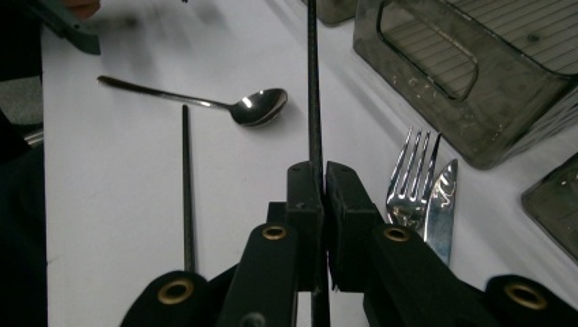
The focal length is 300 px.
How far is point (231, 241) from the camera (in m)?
0.175
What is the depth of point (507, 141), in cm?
15.9
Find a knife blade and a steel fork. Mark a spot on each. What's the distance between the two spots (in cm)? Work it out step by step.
Knife blade: pixel (442, 205), depth ≈ 16.9 cm
Steel fork: pixel (408, 207), depth ≈ 17.2 cm
Difference in the image plane ≈ 1.9 cm
Depth difference = 17.2 - 16.9 = 0.3 cm
Straight-line distance = sqrt(difference in the image plane^2 + depth difference^2) = sqrt(1.9^2 + 0.3^2) = 1.9 cm
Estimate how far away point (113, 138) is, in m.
0.229
